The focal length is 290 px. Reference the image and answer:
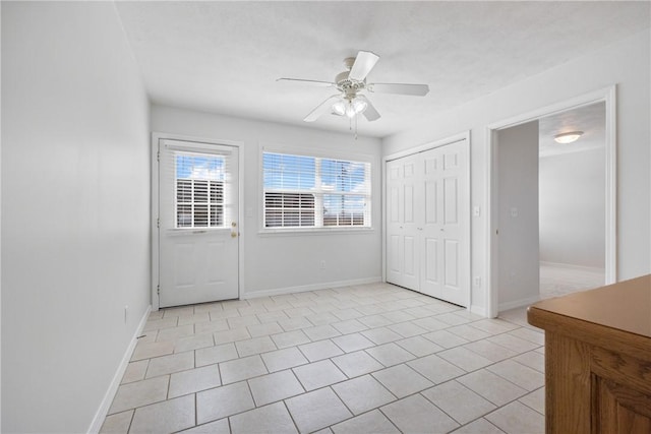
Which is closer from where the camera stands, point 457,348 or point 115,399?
point 115,399

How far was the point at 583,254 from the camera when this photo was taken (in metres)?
6.20

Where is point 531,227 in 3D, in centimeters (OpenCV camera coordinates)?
(273, 14, 387)

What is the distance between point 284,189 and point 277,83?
5.44ft

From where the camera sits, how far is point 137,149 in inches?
110

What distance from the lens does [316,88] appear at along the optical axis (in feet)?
10.1

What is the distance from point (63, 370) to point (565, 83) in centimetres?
394

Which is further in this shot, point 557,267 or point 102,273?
point 557,267

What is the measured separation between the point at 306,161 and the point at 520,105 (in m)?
2.75

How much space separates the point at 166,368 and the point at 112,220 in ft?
3.85

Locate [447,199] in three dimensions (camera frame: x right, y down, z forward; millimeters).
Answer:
(1597, -227, 3834)

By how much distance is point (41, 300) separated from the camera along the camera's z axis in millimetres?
1039

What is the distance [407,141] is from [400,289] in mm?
2294

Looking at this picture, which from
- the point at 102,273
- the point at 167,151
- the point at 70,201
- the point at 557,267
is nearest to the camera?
the point at 70,201

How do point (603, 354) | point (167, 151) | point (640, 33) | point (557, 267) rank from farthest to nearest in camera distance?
1. point (557, 267)
2. point (167, 151)
3. point (640, 33)
4. point (603, 354)

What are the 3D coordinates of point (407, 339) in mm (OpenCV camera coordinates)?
(756, 1136, 2693)

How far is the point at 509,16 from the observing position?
198 centimetres

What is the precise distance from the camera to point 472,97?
3342 millimetres

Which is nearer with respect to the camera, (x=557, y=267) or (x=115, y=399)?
(x=115, y=399)

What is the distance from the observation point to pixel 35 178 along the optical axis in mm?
1019

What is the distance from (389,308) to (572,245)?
539 centimetres

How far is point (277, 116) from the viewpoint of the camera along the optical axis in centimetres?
395

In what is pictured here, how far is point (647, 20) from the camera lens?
6.66 ft
